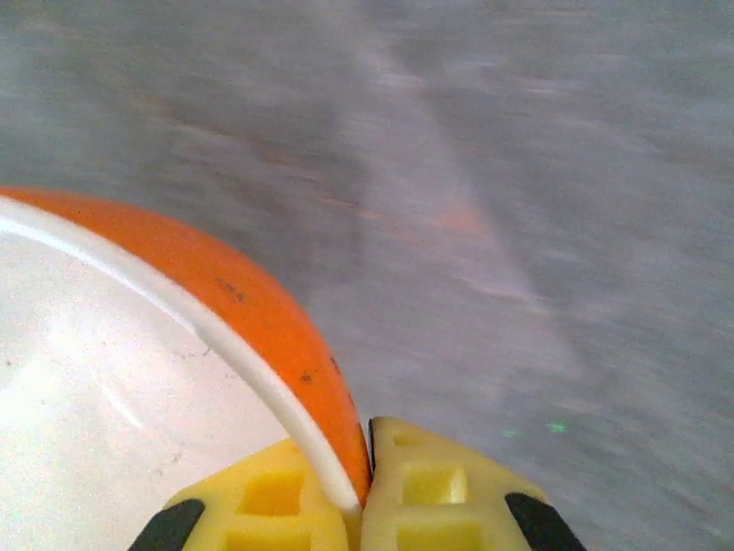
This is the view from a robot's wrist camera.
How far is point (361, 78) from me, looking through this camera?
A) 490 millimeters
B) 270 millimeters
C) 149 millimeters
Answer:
C
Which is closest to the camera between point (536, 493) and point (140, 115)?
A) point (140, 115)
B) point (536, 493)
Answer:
B
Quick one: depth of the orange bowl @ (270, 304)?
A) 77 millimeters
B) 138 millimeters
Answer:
A
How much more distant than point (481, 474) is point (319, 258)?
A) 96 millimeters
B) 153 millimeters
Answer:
A
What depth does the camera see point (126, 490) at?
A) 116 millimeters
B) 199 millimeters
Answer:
A
